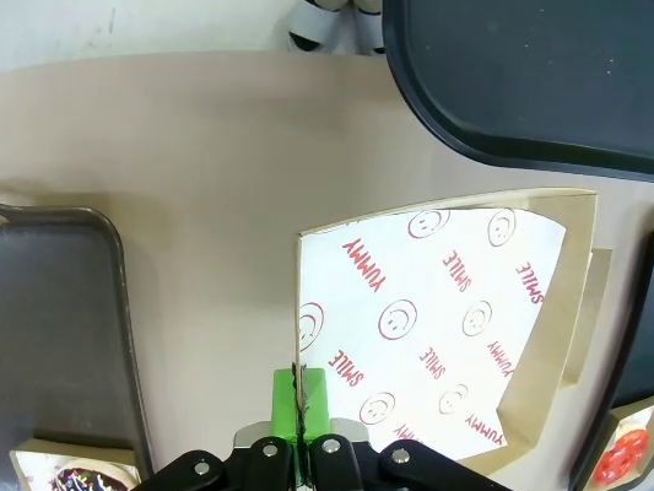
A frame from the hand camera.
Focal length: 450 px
[request] Let me know the depth of the lifted box at (444, 325). Tell me briefly.
[reply] About 0.149m.
[request] dist pixel (390, 80) to the chocolate donut at (87, 490)? Tell me briefly.
[reply] approx 0.432m
[request] Is pixel (433, 370) farther from the camera than pixel (43, 257)?
[reply] no
[request] is pixel (420, 379) nearer to camera compared to the chocolate donut at (87, 490)
[reply] yes
[request] What distance separates pixel (513, 476) from the camera? Tell me briefly.
[reply] Its depth is about 0.450m.
[request] What's the depth to pixel (390, 80)? Tell me briefly.
[reply] Looks like 0.302m.
